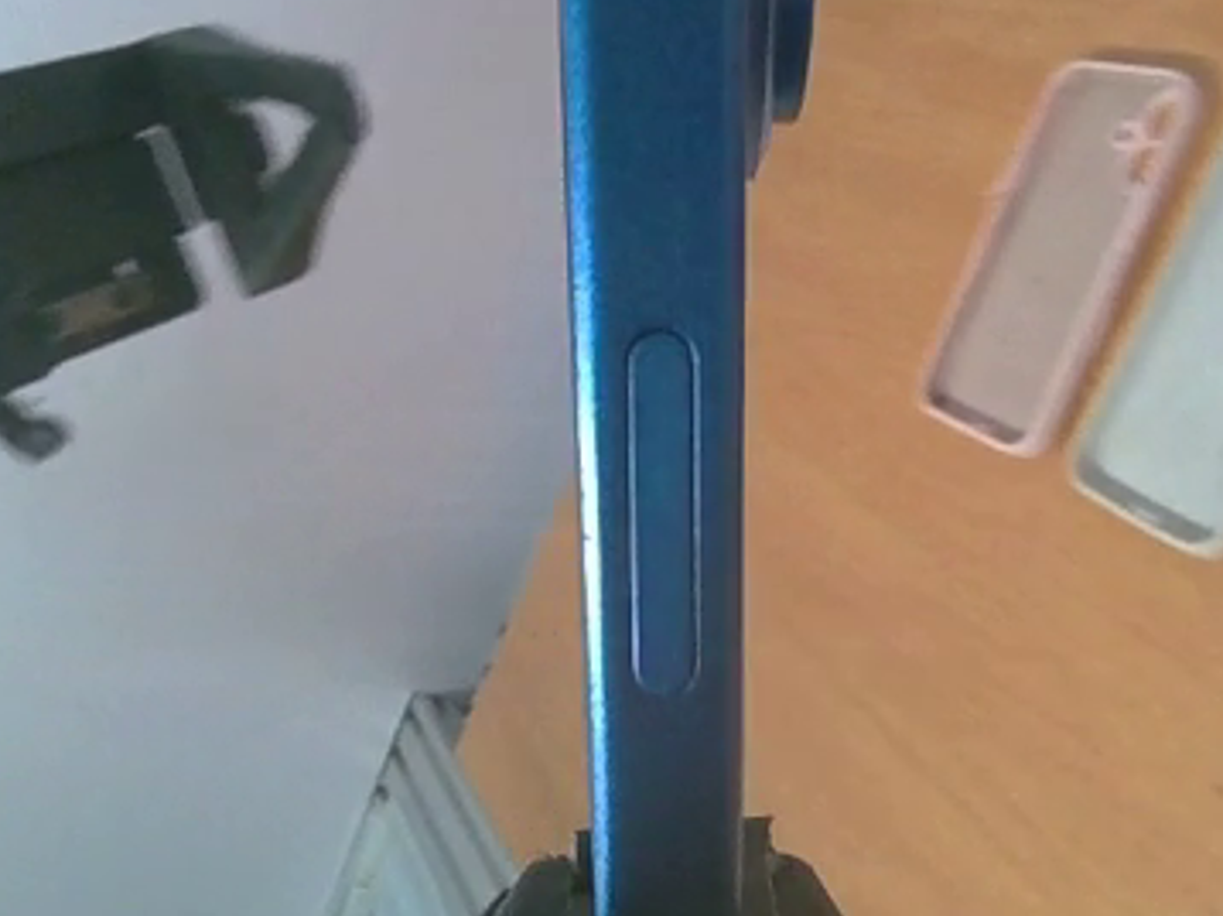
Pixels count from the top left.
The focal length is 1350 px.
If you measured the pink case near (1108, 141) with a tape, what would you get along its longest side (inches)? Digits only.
6.0

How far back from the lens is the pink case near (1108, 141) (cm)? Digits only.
51.5

